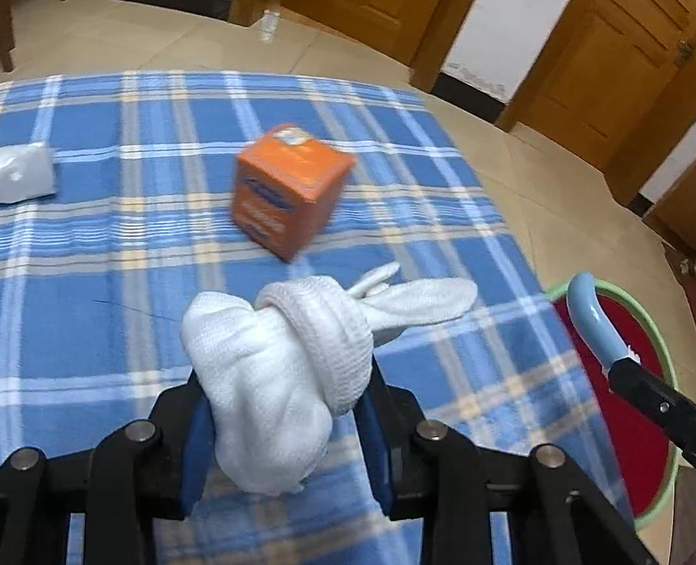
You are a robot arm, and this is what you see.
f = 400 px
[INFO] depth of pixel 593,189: 182.4 centimeters
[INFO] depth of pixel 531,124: 190.7 centimeters
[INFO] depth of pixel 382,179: 28.2 centimeters
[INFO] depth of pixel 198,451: 7.9 centimeters
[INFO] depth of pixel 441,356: 21.5 centimeters
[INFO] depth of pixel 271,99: 29.6 centimeters
